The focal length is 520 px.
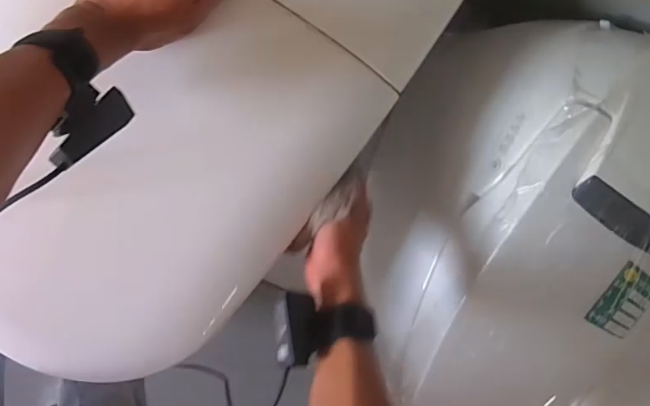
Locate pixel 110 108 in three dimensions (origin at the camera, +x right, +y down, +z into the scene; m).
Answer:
(-0.158, -0.070, 0.354)

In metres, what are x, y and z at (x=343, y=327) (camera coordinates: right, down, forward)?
(0.020, 0.113, 0.462)

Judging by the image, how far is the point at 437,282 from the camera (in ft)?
2.076

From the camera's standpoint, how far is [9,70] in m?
0.259

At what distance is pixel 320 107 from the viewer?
458 mm

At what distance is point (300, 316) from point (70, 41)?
11.99 inches

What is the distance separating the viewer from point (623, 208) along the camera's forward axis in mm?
534

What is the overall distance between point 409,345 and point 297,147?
340mm

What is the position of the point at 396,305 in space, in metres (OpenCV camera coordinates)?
(0.103, 0.142, 0.713)

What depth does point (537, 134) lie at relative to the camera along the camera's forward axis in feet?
1.774

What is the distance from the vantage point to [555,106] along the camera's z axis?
1.728ft

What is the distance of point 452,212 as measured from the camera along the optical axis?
63.6 centimetres

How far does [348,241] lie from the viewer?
0.514 meters

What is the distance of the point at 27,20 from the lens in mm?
385
